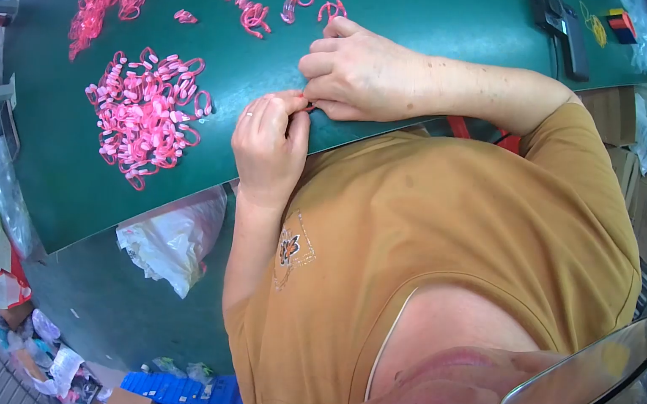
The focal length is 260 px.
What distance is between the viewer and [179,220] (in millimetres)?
763

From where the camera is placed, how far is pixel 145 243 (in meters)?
0.65

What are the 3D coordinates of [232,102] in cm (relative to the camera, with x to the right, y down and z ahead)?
(-11.3, -12.5, 29.4)

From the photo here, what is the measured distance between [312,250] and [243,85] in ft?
0.70

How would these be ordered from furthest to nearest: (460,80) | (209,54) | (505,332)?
(209,54) > (460,80) > (505,332)

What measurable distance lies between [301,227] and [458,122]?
2.881 feet

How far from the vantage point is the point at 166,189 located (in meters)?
0.33

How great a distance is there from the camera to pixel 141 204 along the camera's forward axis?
0.33 metres

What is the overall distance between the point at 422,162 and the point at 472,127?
31.43 inches

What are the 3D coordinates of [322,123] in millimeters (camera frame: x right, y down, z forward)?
(0, -97, 311)

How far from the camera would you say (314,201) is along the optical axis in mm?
281

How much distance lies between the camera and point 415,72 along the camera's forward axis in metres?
0.20

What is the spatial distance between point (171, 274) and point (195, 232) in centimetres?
17.8

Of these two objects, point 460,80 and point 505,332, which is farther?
point 460,80

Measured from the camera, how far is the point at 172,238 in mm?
734

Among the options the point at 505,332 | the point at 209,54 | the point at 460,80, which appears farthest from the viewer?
the point at 209,54

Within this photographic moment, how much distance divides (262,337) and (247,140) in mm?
195

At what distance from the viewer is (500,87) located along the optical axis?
0.20 meters

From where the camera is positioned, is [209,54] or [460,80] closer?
[460,80]

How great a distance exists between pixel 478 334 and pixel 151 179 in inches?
16.50

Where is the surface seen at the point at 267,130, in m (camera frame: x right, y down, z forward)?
(-0.051, -0.067, 0.232)

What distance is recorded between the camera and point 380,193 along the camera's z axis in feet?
0.79
